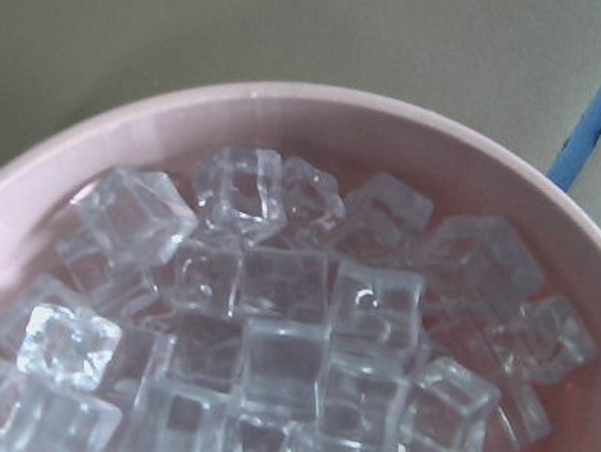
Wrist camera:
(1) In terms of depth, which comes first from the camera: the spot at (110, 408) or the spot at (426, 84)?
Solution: the spot at (110, 408)
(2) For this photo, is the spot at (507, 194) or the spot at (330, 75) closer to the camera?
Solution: the spot at (507, 194)
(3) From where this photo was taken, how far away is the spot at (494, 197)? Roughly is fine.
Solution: 0.19 m
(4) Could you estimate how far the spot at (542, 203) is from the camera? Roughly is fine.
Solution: 0.17 m
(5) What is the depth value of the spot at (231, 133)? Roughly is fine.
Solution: 0.19 m
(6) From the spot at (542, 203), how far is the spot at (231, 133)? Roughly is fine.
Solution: 0.08 m
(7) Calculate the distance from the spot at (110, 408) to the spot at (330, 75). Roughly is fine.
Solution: 0.14 m
